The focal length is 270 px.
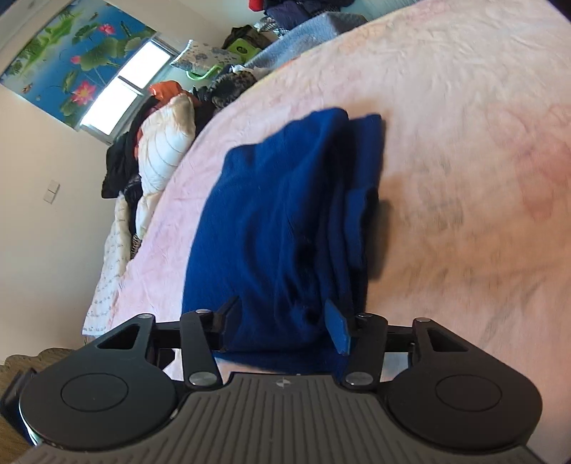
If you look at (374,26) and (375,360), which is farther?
(374,26)

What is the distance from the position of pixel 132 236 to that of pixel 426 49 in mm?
1120

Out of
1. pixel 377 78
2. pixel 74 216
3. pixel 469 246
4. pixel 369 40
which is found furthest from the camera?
pixel 74 216

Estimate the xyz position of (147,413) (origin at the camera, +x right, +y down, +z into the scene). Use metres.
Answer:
(-0.028, 0.036, 0.041)

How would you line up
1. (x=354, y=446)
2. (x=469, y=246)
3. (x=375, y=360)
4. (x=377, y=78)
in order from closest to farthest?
(x=354, y=446) → (x=375, y=360) → (x=469, y=246) → (x=377, y=78)

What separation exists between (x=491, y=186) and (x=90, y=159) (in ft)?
7.658

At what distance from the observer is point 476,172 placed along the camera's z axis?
140mm

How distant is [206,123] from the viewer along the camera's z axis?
0.750m

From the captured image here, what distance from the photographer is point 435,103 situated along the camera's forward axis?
0.185 m

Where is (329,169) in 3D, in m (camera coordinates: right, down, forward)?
(0.038, -0.057, 0.213)

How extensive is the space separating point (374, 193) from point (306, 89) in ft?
0.898

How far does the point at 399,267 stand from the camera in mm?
160

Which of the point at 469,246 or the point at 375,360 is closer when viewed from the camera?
the point at 375,360

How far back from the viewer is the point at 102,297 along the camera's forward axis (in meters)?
0.912

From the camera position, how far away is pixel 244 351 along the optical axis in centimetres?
19.2

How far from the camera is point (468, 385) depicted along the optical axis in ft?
0.153

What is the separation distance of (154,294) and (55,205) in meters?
1.886

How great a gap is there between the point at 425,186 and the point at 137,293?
0.599 meters

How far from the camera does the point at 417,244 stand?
15.7 centimetres

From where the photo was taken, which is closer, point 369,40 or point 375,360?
point 375,360

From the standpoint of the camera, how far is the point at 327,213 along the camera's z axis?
19.7 centimetres

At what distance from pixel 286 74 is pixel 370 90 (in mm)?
293

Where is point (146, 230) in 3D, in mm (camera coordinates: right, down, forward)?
(-473, -28, 837)
